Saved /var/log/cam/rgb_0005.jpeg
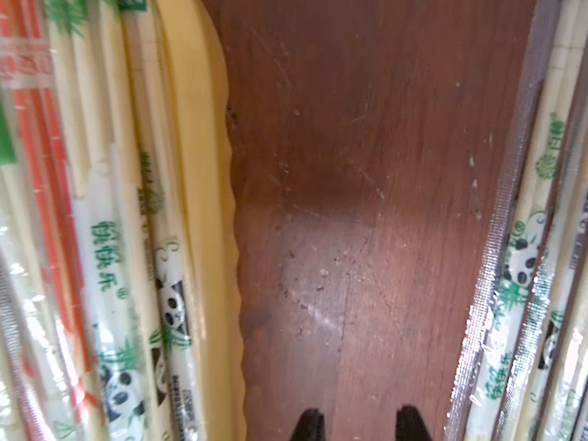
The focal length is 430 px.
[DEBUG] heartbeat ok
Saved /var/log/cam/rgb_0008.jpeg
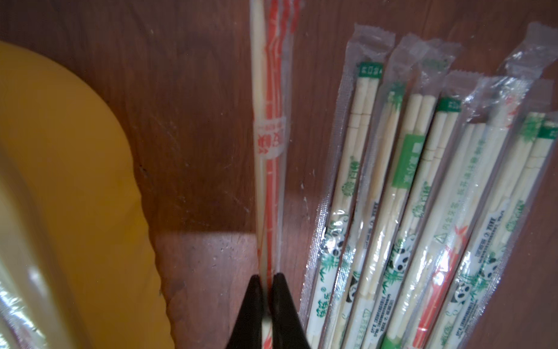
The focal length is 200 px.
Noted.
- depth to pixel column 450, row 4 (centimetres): 10
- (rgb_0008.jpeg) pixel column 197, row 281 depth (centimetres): 12
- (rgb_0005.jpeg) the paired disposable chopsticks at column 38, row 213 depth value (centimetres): 13
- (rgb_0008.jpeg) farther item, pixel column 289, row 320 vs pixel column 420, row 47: pixel column 420, row 47
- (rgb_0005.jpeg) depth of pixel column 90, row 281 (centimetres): 14
